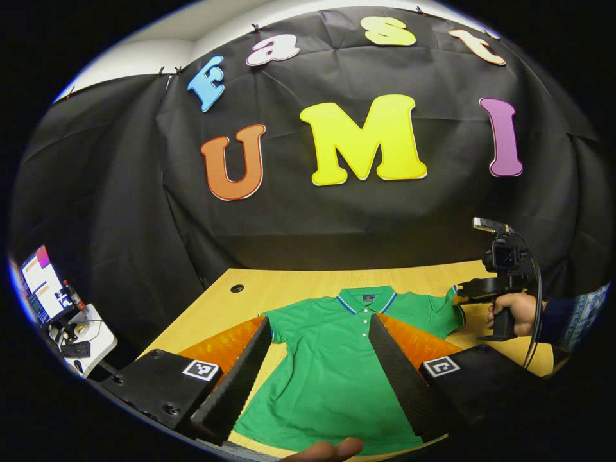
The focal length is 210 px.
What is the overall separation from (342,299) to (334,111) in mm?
611

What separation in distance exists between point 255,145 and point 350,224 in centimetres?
43.8

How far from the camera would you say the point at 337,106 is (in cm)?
49.0

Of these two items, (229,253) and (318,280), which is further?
(229,253)

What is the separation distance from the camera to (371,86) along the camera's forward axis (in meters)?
0.432

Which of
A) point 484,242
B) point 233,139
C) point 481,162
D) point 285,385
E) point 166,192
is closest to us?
point 285,385

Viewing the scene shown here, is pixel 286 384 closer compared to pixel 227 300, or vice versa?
pixel 286 384

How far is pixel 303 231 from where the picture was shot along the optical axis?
2.163 feet

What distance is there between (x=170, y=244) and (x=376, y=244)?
856 mm

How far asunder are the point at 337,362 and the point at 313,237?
0.429 metres

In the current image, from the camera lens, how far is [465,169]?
0.434m

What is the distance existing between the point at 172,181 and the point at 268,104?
21.69 inches

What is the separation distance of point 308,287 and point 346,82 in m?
0.738

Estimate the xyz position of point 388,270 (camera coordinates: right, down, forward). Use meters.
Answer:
(0.266, 0.148, 0.631)

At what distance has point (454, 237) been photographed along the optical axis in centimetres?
52.5

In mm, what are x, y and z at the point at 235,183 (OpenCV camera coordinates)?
(-260, -194, 686)

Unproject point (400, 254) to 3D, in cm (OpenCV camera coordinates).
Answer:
(29.5, 8.5, 60.8)

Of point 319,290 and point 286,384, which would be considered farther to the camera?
point 319,290

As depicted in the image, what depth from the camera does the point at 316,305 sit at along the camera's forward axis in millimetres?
539

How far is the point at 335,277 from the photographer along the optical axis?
25.88 inches

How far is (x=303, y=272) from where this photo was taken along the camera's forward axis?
720 mm

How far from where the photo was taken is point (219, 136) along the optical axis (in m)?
0.657

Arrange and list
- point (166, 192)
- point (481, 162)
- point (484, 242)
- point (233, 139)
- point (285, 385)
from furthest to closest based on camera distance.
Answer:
point (166, 192)
point (233, 139)
point (484, 242)
point (481, 162)
point (285, 385)
